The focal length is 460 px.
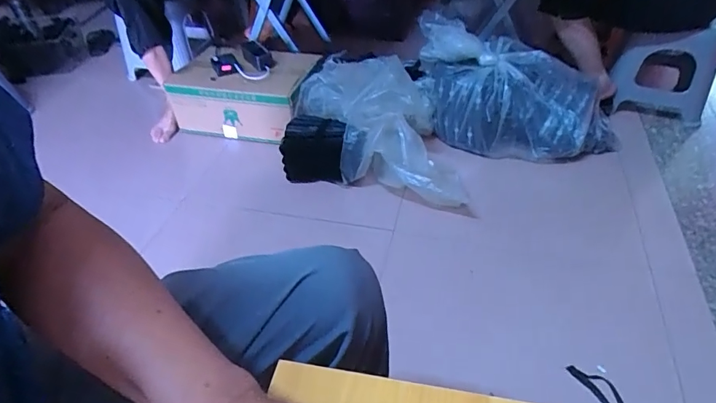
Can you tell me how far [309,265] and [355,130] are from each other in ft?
2.67

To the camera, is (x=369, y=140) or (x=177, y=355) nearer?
(x=177, y=355)

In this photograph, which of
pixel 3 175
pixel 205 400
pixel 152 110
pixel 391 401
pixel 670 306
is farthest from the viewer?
pixel 152 110

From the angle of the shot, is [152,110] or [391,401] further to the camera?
[152,110]

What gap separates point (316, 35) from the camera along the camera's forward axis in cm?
179.2

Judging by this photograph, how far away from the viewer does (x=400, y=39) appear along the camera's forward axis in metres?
1.93

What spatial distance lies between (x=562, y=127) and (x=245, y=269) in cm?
113.5

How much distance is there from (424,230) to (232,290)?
76.5cm

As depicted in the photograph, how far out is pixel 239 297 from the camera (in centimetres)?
42.4

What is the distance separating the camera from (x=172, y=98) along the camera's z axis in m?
1.46

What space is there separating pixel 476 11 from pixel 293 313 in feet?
5.08

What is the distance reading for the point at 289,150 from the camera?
1.33 meters

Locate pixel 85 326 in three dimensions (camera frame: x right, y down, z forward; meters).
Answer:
(-0.175, 0.080, 0.299)

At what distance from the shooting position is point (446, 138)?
1.43 metres

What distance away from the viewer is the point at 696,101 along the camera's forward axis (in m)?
1.46

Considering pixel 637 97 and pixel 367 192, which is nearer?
pixel 367 192

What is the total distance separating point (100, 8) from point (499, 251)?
5.992 feet

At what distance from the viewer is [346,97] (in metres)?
1.36

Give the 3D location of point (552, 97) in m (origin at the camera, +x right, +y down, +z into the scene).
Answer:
(0.567, -0.304, 1.311)

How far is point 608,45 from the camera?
1684 millimetres

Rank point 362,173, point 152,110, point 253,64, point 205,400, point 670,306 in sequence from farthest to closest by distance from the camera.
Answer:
point 152,110, point 253,64, point 362,173, point 670,306, point 205,400

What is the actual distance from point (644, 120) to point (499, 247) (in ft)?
2.78

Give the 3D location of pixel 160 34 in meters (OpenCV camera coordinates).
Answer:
(-0.578, -0.490, 1.357)
